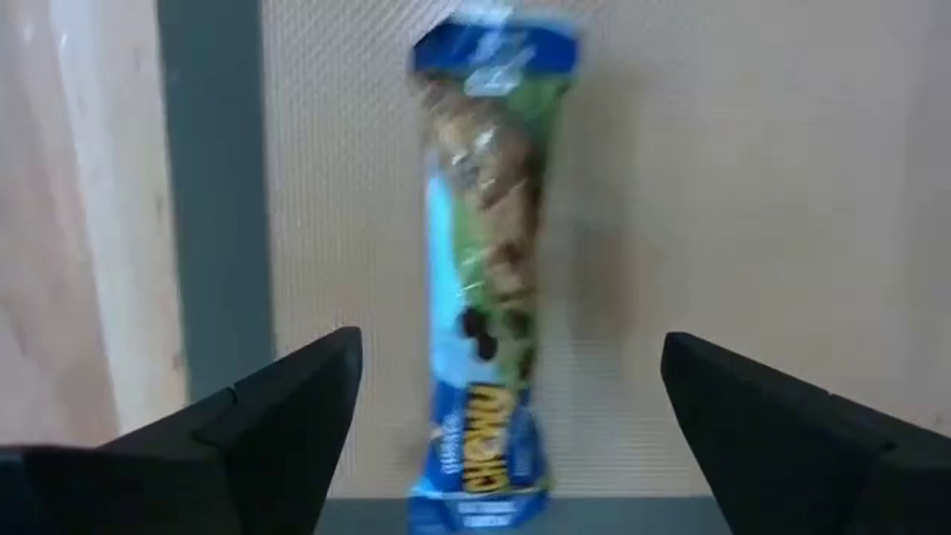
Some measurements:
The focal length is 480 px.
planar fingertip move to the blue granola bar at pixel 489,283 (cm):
left: 0.7; up: 0.9
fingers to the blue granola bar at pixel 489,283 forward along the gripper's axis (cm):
2.3
